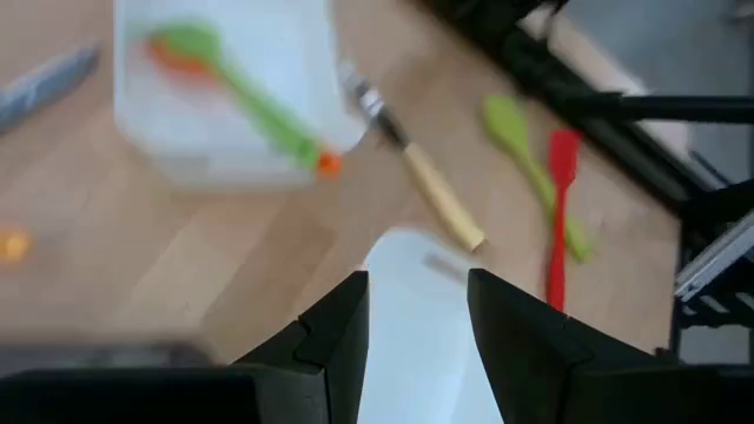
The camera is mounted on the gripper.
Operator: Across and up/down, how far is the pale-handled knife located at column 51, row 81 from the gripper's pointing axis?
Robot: 9.4 inches to the left, 2.1 inches up
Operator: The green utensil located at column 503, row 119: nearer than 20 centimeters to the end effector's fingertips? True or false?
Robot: false
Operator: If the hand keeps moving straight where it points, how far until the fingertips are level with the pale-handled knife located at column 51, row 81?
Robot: around 7.1 inches
